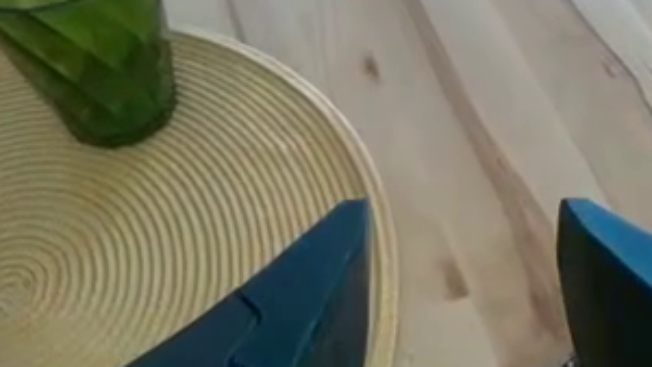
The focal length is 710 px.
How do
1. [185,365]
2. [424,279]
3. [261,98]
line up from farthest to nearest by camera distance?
[261,98]
[424,279]
[185,365]

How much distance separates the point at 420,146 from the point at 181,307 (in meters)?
0.147

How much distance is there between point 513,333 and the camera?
1.070 feet

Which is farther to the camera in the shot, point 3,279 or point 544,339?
point 3,279

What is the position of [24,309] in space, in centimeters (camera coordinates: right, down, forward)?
(-13.7, 5.7, 35.1)

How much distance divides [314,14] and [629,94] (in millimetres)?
201

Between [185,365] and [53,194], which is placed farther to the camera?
[53,194]

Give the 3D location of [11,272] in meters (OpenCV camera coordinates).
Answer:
(-0.148, 0.041, 0.362)

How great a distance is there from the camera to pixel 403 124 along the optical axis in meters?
0.395

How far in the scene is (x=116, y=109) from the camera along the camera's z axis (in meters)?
0.373

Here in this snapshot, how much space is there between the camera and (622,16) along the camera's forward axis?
16.96 inches

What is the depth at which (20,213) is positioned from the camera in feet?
1.247

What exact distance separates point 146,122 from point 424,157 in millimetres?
150

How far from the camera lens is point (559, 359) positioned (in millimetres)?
317

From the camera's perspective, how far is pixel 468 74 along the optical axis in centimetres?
41.2

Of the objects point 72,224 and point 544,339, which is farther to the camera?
point 72,224

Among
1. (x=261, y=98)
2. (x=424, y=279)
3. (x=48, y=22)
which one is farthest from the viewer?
(x=261, y=98)

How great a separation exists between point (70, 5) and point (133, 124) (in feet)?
0.303

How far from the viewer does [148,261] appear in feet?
1.180

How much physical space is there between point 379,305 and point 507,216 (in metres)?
0.083

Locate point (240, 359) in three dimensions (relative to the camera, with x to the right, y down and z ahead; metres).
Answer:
(-0.007, 0.015, 0.064)

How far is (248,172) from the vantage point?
0.383 m

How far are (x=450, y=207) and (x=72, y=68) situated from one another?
19.4 centimetres
